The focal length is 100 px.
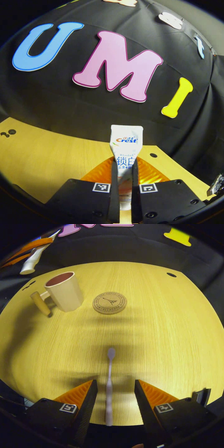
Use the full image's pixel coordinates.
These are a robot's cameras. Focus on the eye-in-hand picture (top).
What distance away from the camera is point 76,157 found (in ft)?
1.22

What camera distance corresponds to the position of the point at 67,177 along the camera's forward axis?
0.812 ft

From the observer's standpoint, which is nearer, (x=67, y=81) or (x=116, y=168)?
(x=116, y=168)

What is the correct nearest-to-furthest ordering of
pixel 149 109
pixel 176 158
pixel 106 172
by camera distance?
pixel 106 172
pixel 149 109
pixel 176 158

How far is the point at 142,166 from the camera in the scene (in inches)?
3.94

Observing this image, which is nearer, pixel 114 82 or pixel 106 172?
pixel 106 172

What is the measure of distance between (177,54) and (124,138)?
0.64m

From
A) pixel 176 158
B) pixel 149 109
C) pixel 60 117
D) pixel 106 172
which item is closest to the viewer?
pixel 106 172

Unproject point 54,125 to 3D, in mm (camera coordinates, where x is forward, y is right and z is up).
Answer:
(456, -307, -75)

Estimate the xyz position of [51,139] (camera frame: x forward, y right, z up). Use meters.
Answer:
(0.418, -0.312, -0.150)

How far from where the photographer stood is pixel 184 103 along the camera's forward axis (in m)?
0.56

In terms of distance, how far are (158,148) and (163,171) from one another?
0.925 ft

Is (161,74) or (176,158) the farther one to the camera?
(176,158)

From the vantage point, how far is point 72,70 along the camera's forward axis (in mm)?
361

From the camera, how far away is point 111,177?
8.0 centimetres

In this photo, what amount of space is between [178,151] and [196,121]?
348 millimetres

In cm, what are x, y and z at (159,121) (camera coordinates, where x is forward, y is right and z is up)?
(57.4, 29.5, -7.2)

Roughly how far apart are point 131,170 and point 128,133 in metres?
0.06

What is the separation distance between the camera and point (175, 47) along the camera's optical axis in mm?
388

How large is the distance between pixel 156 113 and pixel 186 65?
1.414ft

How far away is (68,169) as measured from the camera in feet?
0.95

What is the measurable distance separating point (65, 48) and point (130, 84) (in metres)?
0.36

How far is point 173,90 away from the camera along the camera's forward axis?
1.646 feet
